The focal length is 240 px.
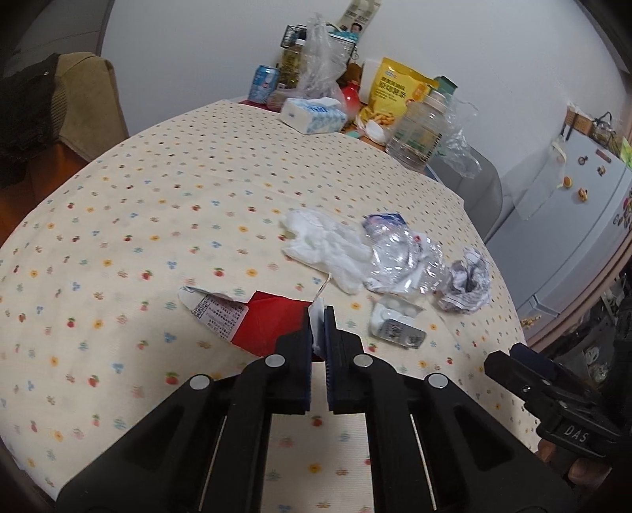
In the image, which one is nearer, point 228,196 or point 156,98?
point 228,196

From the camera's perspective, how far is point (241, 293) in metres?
0.170

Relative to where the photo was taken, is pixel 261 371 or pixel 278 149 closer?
pixel 261 371

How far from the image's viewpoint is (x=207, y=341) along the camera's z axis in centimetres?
13.5

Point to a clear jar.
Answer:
(418,126)

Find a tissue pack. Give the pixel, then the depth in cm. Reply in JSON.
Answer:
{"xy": [313, 114], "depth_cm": 43.5}

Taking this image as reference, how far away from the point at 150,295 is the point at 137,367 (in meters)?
0.052

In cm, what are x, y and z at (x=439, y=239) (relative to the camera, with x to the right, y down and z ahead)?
(19.7, -2.2, 35.2)

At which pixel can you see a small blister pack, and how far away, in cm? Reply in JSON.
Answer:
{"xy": [398, 323], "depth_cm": 17.8}

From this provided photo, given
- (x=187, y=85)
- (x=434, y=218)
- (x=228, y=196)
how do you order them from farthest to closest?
(x=187, y=85)
(x=434, y=218)
(x=228, y=196)

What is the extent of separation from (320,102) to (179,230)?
1.380ft

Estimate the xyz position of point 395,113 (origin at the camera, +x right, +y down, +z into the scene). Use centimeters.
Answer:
(26.7, -46.6, 68.4)

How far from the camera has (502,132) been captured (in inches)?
31.93

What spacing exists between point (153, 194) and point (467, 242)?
49.6 centimetres

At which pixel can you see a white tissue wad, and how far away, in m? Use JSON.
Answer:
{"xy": [324, 248], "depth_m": 0.197}

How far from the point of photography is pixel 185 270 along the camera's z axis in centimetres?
16.3

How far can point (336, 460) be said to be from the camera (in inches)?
4.20

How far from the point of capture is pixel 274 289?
18.3 cm

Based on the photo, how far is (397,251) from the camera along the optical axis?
0.728ft

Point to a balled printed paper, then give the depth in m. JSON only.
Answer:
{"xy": [465, 284], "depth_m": 0.220}

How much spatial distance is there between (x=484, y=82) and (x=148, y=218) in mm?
1275

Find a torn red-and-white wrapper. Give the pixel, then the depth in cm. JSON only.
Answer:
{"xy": [253, 319], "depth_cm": 13.0}

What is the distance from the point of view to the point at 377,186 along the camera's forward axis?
400 millimetres
